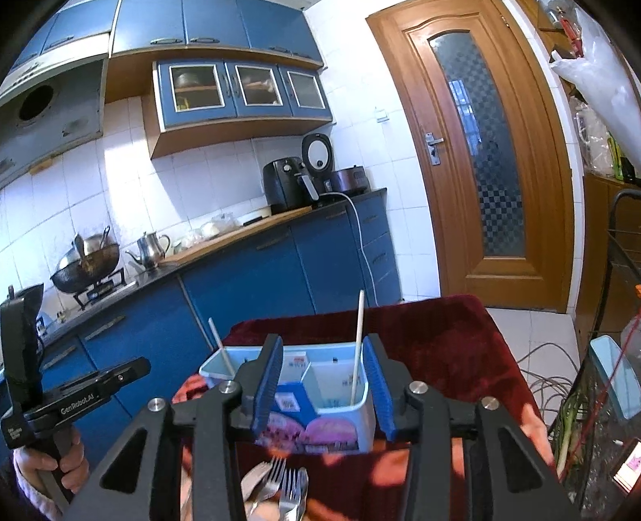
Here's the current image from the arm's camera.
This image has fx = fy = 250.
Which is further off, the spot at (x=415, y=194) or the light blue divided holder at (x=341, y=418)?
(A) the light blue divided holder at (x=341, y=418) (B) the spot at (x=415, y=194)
B
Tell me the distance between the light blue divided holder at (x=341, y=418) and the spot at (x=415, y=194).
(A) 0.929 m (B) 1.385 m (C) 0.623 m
B
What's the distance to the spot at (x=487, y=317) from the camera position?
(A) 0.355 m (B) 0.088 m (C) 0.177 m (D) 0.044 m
A
